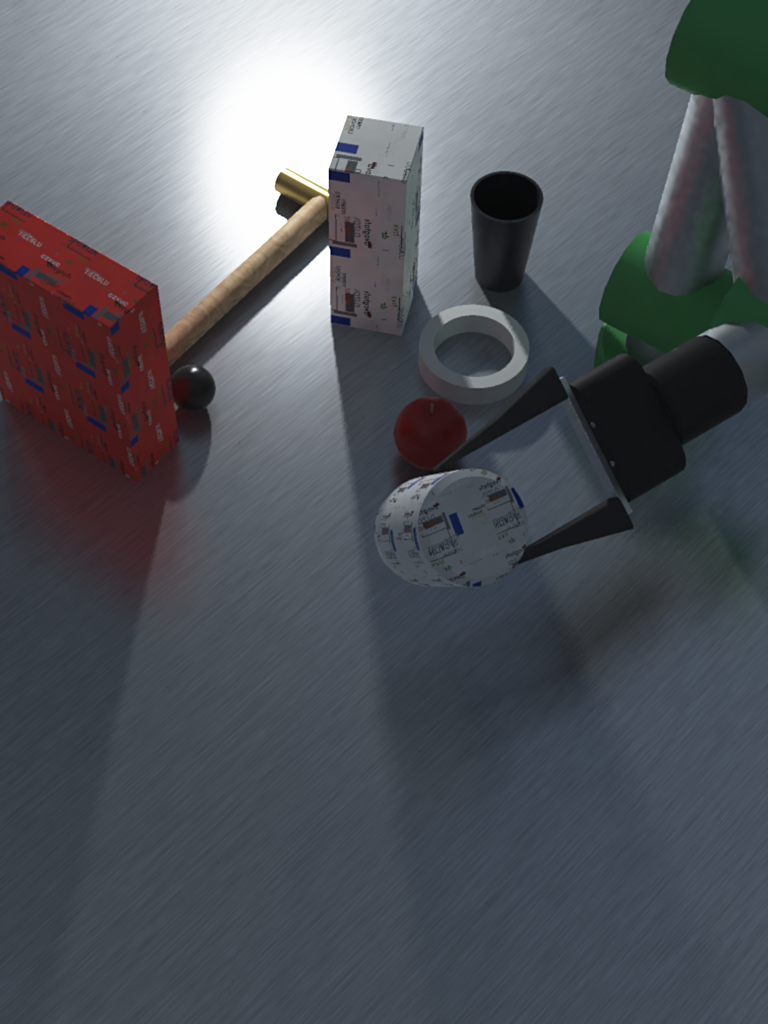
1. Can you see whether the jar located at <452, 529> or point <623, 92> is farther from the camera?
A) point <623, 92>
B) the jar located at <452, 529>
A)
2. Give me the depth of the hammer located at <255, 262>.
A) 3.3 m
B) 14.2 m
C) 6.9 m
D) 1.6 m
D)
3. So how far is point <146, 494> from the jar located at <452, 529>?
A) 0.4 m
B) 1.3 m
C) 0.7 m
D) 2.3 m
A)
4. So how far is point <623, 92> from the hammer located at <255, 262>?
A) 1.1 m
B) 0.7 m
C) 0.5 m
C)
5. What's the distance to the ball located at <193, 388> from the camera position?
A) 2.7 m
B) 0.9 m
C) 1.5 m
C)
6. How far into the scene is point <694, 650>, counting from the camera?
A) 1.4 m
B) 6.3 m
C) 3.8 m
D) 2.3 m
A)
